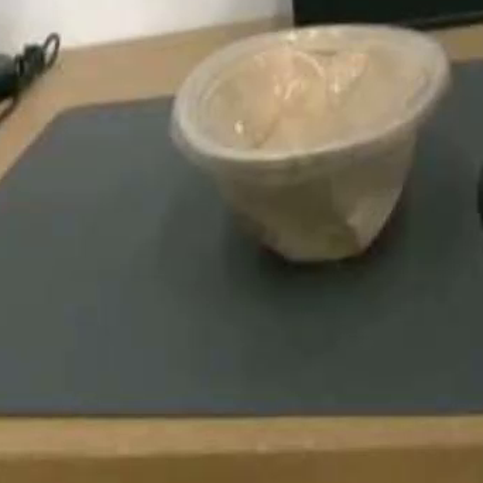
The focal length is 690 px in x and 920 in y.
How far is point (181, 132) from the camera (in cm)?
35.6
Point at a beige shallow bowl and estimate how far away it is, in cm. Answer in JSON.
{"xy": [304, 117], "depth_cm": 45.8}
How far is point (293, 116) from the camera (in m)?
0.460
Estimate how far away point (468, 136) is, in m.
0.478
